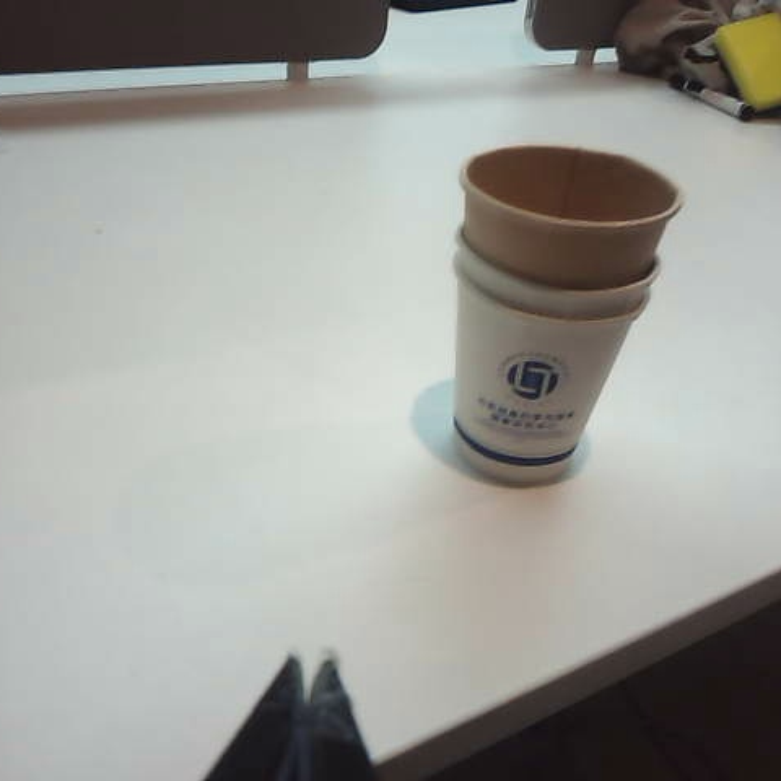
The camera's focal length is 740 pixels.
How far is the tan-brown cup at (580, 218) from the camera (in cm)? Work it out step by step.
Real span: about 6.5 cm
Endpoints: (466, 207), (665, 227)
Apparent span = sqrt((665 - 466)^2 + (227 - 207)^2) = 200 px
Distance from the camera = focal length * real span / apparent span = 740 * 6.5 / 200 = 24.1 cm
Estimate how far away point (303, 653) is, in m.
0.239
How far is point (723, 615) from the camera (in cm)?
27.3
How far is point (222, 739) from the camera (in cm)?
21.4
